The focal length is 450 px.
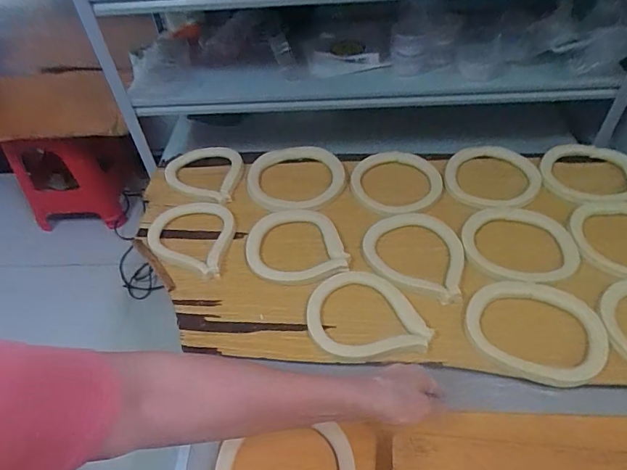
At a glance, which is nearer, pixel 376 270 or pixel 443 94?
pixel 376 270

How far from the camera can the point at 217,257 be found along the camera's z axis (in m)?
0.736

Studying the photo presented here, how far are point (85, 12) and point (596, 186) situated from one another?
4.771ft

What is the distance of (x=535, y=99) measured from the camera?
1.491 m

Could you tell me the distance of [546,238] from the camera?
72.2 cm

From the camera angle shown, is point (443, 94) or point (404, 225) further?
point (443, 94)

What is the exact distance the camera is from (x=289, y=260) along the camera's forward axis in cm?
73.3

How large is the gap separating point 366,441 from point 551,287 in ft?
1.163

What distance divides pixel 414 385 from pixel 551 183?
555mm

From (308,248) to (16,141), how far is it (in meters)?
2.060

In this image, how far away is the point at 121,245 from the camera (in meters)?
2.112

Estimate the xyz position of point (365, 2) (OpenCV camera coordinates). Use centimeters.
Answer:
(17.1, -76.8, 147.7)

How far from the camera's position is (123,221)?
2.209 metres

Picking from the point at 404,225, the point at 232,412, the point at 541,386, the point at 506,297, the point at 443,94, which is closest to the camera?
the point at 232,412

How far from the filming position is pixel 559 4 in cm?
143.6

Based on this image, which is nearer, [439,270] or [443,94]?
[439,270]

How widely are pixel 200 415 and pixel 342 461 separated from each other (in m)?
0.211

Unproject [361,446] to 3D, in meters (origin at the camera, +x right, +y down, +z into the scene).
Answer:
(0.055, 0.244, 0.516)

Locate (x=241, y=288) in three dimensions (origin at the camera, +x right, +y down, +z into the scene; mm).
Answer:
(-112, 83, 696)

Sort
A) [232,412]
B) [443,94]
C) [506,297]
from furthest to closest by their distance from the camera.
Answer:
1. [443,94]
2. [506,297]
3. [232,412]

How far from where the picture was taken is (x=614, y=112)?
1.467 meters

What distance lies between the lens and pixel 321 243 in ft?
2.452

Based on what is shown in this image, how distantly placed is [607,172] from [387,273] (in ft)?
1.689
